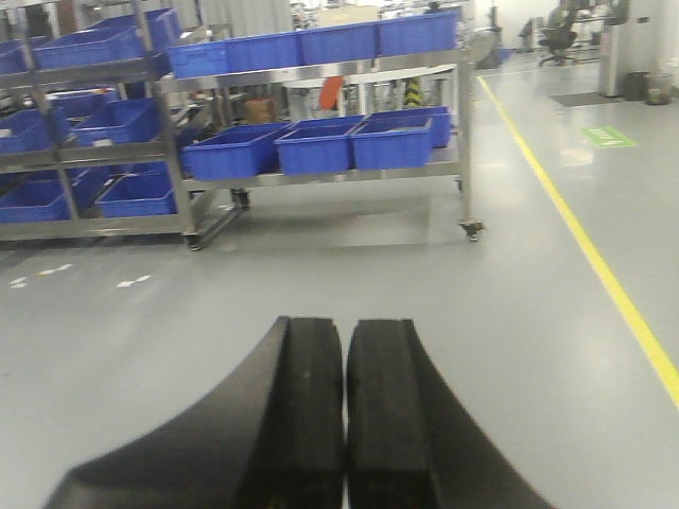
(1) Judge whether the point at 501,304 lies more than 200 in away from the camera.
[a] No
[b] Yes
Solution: a
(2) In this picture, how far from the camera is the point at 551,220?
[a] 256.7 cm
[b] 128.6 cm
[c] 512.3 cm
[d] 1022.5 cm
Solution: a
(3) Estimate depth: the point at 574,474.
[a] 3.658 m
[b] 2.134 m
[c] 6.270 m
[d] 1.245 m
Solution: d
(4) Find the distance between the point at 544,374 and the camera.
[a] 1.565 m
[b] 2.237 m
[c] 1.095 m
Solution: a
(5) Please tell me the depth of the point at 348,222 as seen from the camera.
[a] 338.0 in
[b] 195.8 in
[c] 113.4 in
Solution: c
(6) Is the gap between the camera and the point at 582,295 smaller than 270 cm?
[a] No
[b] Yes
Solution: b
